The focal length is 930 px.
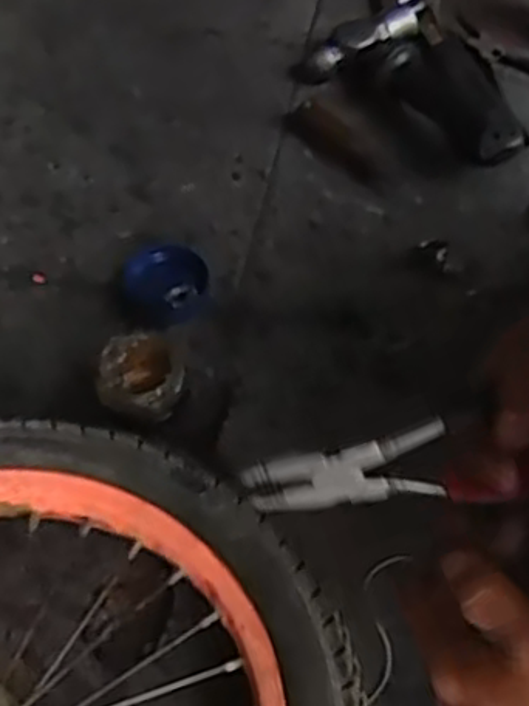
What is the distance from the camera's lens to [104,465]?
54.6 centimetres

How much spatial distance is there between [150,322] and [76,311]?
55mm

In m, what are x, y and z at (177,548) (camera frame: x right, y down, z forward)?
(-0.049, 0.112, 0.526)

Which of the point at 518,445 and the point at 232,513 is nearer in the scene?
the point at 518,445

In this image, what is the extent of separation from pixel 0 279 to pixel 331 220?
0.252 meters

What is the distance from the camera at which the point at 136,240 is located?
0.726m

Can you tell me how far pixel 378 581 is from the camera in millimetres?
570

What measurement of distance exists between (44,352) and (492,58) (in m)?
0.470

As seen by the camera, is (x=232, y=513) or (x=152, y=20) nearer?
(x=232, y=513)

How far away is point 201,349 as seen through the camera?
67.3cm

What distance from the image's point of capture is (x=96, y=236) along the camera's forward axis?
29.00 inches

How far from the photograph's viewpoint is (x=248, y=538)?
0.513 metres

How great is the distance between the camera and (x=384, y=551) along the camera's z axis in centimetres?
57.8

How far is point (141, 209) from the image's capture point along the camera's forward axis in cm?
74.8

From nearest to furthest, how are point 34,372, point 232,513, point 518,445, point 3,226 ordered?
point 518,445 < point 232,513 < point 34,372 < point 3,226

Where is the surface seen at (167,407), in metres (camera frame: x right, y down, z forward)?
(-0.062, 0.037, 0.615)

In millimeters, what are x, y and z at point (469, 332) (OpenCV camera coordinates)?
(147, -14, 654)

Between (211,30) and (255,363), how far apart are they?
36.7 centimetres

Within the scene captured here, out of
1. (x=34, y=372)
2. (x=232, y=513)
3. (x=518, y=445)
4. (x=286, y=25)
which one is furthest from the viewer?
(x=286, y=25)

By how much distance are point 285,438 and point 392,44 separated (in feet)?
1.221

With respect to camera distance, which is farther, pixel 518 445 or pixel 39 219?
pixel 39 219

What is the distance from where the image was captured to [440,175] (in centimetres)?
75.7
